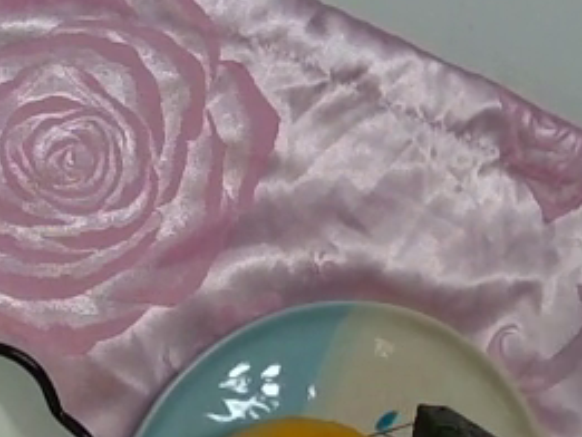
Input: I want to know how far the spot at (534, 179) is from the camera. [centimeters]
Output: 41.0cm from the camera.
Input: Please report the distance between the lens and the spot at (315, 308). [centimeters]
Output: 35.2cm or so.
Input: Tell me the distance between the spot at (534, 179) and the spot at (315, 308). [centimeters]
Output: My estimate is 12.6cm.
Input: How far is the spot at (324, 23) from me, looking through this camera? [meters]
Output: The depth is 0.374m.
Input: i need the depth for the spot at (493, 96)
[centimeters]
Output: The depth is 40.0cm.
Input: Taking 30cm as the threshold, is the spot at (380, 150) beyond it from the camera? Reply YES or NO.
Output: YES
